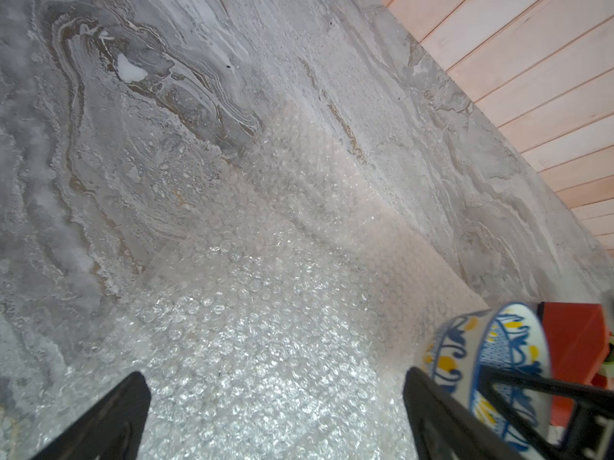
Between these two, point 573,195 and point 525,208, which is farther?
point 573,195

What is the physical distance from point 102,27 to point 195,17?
0.075 m

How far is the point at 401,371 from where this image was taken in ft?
0.867

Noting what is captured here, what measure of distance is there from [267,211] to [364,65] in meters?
0.226

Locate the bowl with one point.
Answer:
(492, 350)

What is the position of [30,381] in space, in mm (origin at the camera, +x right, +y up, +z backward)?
(-151, -77, -121)

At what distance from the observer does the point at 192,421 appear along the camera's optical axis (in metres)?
0.159

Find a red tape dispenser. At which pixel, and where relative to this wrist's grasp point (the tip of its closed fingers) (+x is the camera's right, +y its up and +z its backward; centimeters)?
(576, 342), offset (35.6, -8.4, -28.3)

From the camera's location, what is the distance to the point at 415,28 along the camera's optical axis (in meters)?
0.392

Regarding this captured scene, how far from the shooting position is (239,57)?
23.3cm

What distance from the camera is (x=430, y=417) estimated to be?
83 millimetres

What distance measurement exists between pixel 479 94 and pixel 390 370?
0.430m

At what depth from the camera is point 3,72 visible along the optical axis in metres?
0.139

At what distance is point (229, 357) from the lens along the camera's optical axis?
180mm

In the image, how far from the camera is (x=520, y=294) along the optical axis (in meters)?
0.414

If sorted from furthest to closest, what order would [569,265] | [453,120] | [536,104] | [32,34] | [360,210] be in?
1. [569,265]
2. [536,104]
3. [453,120]
4. [360,210]
5. [32,34]

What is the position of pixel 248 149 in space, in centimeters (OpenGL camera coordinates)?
(-5.2, 6.5, -22.0)

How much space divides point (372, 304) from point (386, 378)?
0.064 metres

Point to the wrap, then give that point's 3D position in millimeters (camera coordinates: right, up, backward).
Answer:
(253, 298), at (-44, -51, -198)

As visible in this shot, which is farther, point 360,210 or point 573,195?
point 573,195
